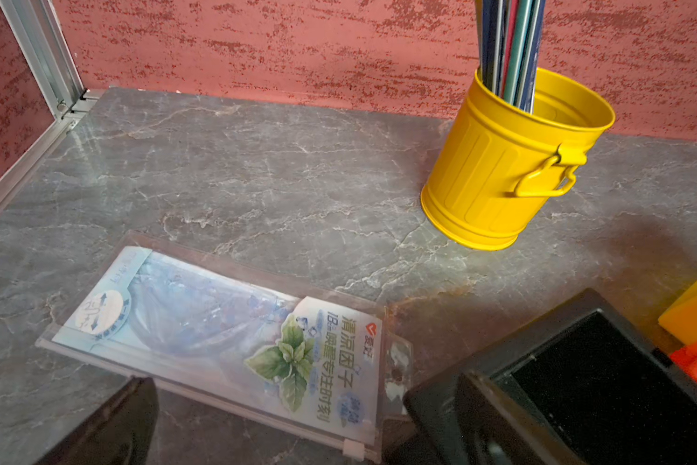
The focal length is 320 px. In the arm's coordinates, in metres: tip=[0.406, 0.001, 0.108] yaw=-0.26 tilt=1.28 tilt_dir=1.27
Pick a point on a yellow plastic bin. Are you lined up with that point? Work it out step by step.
Yellow plastic bin: pixel (510, 156)
Where the gripper would land, going straight down: (286, 459)
Error right in the image: about 0.142 m
Error up in the image: about 0.146 m
Image right, in the arm's axes = (cos(yaw), sin(yaw)) = (cos(-0.26), sin(-0.26)) = (0.966, -0.257)
Image up, in the arm's axes = (-sin(yaw), cos(yaw)) = (0.257, 0.966)
Move = error right * image right + error up * image up = 0.142 * (0.966, -0.257) + 0.146 * (0.257, 0.966) = (0.175, 0.105) m
Target = tip + move = (0.406, 0.001) + (0.175, 0.105) = (0.581, 0.106) m
Distance to move = sqrt(0.175^2 + 0.105^2) = 0.204 m
Lined up (within 0.02 m)? 0.204 >= 0.02, so no
